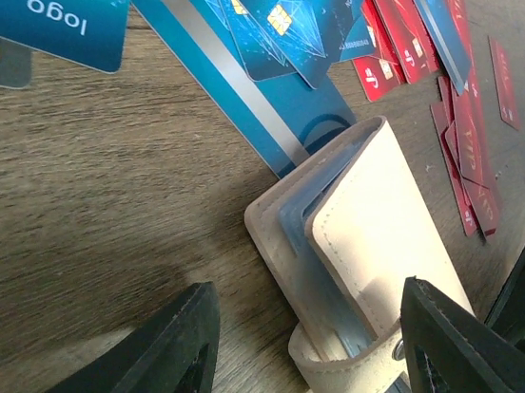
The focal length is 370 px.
If this image loads line by line from the top down, which of the red card at (508, 107) or the blue card at (430, 3) appears on screen first?
A) the blue card
B) the red card
Answer: A)
If this photo were printed on thin paper and viewed from the printed side, on which side would the card holder at (343, 229) be: right or left?
A) right
B) left
Answer: A)
In standard image coordinates, where y grows downward, which of the blue card at (430, 3) or the red card at (508, 107) has the smaller y value?
A) the blue card
B) the red card
Answer: A)
